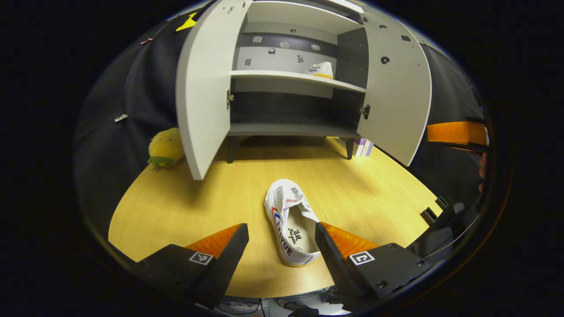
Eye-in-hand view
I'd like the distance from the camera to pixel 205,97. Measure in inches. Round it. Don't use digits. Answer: seven inches
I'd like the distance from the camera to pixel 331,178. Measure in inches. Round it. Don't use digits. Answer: sixteen inches
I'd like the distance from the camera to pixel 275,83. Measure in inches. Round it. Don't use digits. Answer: twenty-two inches
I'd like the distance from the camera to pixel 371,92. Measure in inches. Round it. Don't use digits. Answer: fourteen inches
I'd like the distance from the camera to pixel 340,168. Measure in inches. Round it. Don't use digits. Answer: eighteen inches
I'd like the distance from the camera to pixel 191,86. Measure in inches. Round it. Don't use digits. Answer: five inches
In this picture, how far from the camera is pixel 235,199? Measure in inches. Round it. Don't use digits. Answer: twelve inches
